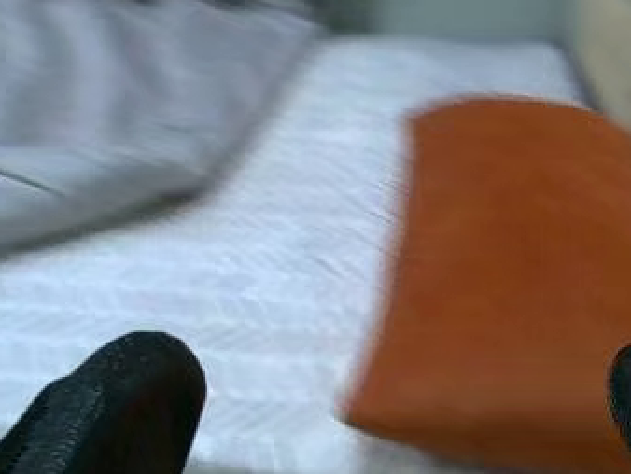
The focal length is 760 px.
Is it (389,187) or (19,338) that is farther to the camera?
(389,187)

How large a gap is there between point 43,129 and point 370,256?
0.385 meters

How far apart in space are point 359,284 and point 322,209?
13.0 cm

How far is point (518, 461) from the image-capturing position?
16.26 inches

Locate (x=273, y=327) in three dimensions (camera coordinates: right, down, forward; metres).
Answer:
(-0.031, 0.069, 0.571)

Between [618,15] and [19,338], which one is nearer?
[19,338]

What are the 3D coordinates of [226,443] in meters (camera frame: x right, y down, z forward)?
(-0.057, 0.133, 0.483)

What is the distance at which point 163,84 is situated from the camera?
0.941 metres

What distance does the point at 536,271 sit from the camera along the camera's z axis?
491 mm

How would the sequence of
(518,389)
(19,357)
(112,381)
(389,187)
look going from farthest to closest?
(389,187), (19,357), (518,389), (112,381)

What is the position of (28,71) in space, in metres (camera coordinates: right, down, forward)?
(-0.344, -0.197, 0.959)

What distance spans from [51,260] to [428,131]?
0.358 m

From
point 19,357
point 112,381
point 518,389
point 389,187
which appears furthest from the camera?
point 389,187

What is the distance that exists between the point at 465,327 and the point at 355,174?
37.2 centimetres

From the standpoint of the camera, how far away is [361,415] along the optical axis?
16.77 inches

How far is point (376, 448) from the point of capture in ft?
1.560

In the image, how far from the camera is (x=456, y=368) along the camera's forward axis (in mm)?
431

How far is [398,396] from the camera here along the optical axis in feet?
1.405

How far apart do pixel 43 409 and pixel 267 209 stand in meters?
0.654

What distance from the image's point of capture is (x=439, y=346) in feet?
1.468

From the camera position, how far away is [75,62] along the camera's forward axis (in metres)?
0.994

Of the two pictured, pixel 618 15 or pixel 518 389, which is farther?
pixel 618 15

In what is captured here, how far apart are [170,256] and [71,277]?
8.1 centimetres
